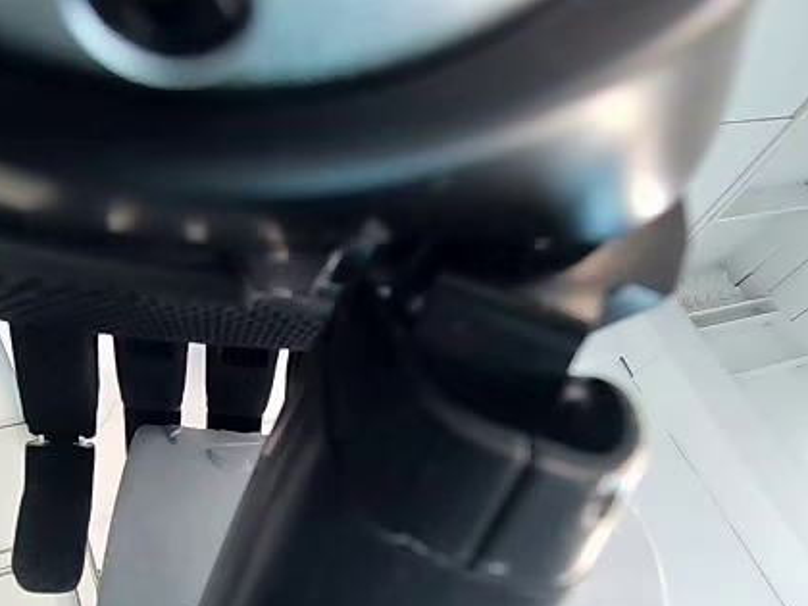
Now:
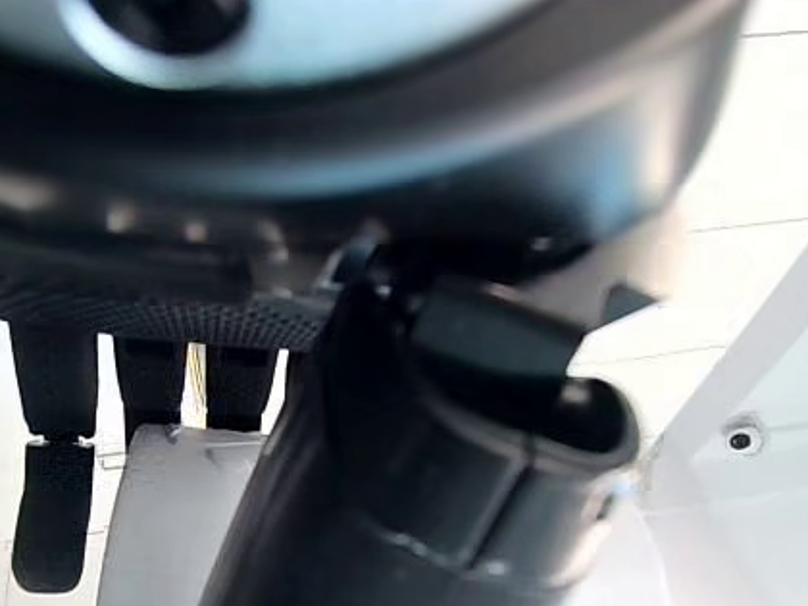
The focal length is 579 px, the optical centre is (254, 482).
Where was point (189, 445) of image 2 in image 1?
moved
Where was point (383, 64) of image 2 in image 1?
on the gripper
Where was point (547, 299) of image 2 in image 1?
on the gripper
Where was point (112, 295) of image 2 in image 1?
on the gripper
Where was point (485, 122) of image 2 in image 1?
on the gripper
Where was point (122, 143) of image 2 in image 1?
on the gripper
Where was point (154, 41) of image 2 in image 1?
on the gripper
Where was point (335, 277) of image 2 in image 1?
on the gripper
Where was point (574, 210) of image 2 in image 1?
on the gripper
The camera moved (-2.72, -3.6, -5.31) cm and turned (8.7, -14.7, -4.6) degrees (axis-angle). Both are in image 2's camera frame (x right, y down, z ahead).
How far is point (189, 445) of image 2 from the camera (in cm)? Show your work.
Match in image 1: it moved, so can't triangulate
Estimated depth ≈ 11.4 cm
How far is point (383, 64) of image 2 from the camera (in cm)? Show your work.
Match in image 1: it moves with the camera, so can't triangulate
Estimated depth ≈ 4.1 cm
